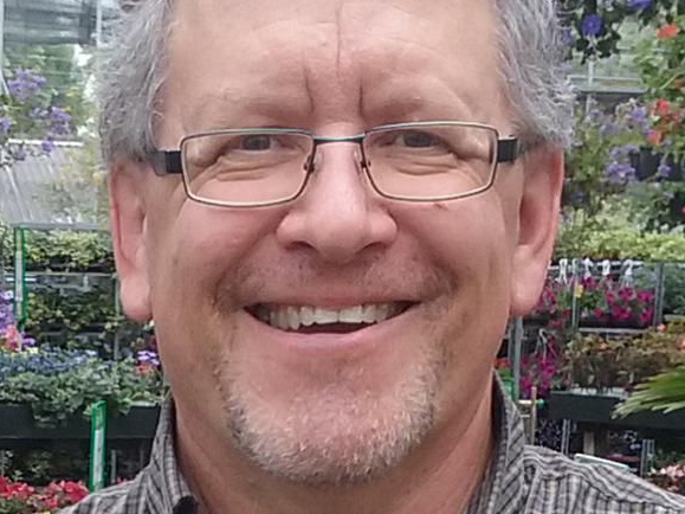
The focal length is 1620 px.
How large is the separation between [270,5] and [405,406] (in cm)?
27

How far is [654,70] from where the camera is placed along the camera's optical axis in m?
6.50

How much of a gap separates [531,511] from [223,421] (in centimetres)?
23

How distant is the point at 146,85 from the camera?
109cm

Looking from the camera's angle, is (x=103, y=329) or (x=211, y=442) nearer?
(x=211, y=442)

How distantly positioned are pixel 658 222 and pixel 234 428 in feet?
39.2

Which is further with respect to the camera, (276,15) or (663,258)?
(663,258)

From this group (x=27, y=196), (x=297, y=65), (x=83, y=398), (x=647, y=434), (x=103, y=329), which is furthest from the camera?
(x=27, y=196)

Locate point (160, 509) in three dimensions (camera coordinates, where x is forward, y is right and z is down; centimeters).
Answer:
(111, -13, 17)

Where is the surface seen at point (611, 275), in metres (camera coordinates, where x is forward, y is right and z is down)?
(9.63, 1.55, 0.11)

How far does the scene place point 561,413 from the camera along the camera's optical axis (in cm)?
624

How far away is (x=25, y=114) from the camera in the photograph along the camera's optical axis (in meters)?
9.94

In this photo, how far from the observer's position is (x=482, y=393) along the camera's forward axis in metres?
1.11

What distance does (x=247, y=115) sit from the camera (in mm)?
1016

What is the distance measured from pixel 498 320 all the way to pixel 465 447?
4.1 inches

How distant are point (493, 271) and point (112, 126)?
0.95 ft

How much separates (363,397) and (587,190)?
819cm

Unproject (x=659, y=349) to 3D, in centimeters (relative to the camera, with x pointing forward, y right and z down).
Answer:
(684, 130, 39)

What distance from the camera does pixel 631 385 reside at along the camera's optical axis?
6.62 m

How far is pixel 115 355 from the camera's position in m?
8.14

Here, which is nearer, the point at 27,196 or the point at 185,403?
the point at 185,403

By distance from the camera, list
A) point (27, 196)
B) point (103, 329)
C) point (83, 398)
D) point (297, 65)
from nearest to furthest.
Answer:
point (297, 65) < point (83, 398) < point (103, 329) < point (27, 196)

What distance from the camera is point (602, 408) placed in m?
6.14
